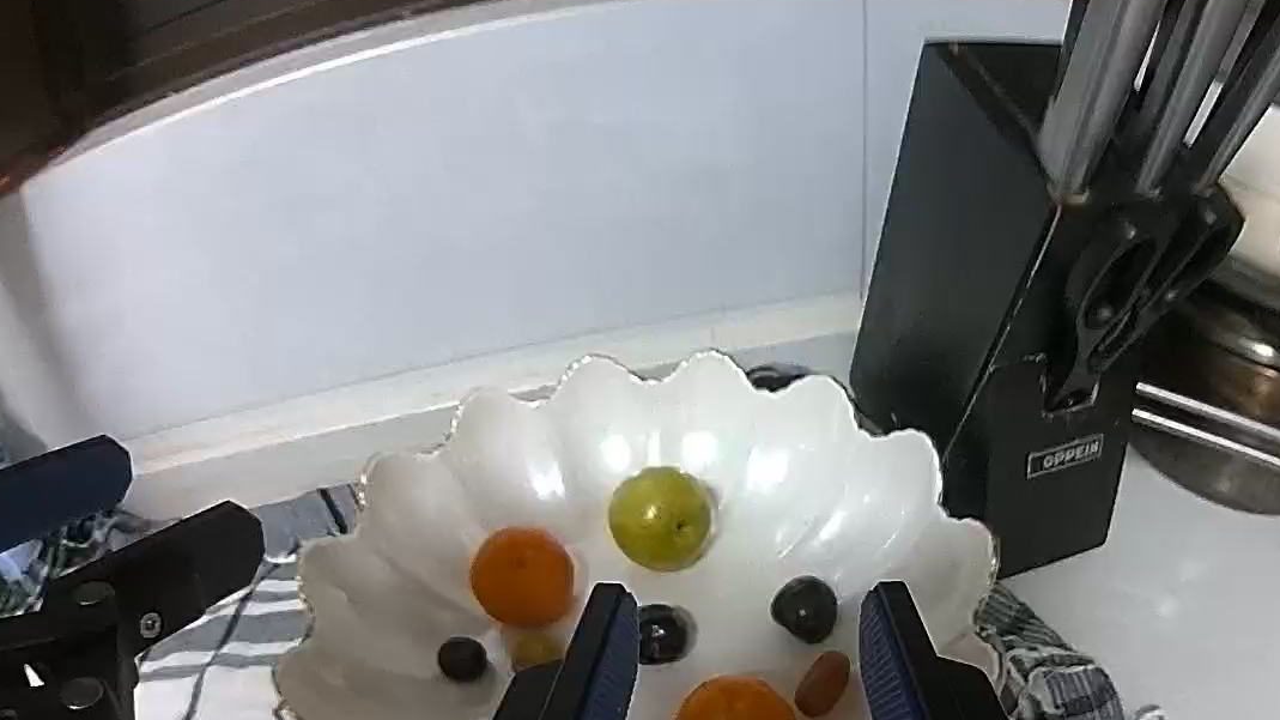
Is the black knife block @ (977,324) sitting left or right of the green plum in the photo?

right

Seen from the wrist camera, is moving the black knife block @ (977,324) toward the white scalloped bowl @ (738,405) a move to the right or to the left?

left

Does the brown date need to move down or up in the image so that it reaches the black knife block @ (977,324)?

up

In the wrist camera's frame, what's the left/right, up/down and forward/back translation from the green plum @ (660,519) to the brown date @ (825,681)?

0.07 metres right, 0.06 metres down, 0.05 metres back

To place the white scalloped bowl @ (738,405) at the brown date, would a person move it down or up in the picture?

down

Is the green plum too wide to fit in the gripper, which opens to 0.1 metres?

no

